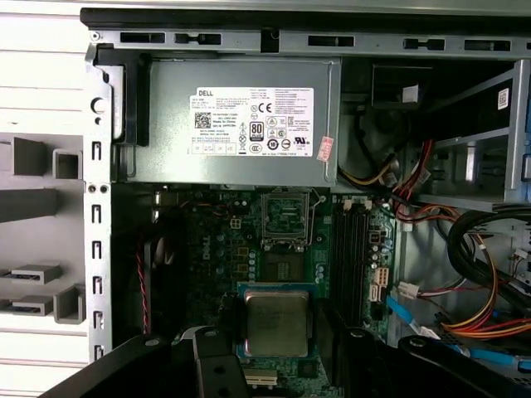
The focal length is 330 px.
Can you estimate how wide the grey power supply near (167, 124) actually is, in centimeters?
7.7
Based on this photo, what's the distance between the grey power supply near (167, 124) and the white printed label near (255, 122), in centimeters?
5.6
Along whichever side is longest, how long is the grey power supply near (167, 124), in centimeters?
12.0
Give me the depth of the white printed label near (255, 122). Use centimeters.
20.7
